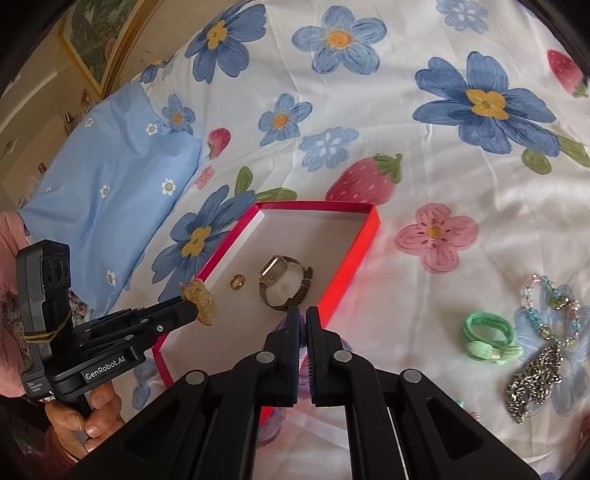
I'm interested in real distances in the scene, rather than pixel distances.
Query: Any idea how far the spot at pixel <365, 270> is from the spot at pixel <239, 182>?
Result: The distance is about 0.363 m.
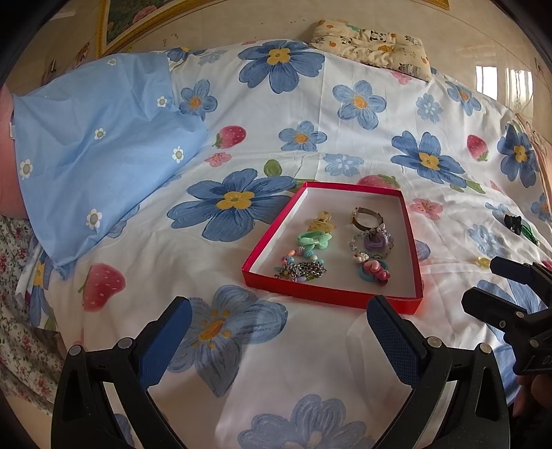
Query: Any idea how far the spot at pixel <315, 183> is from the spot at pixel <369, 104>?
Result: The distance is about 0.375 m.
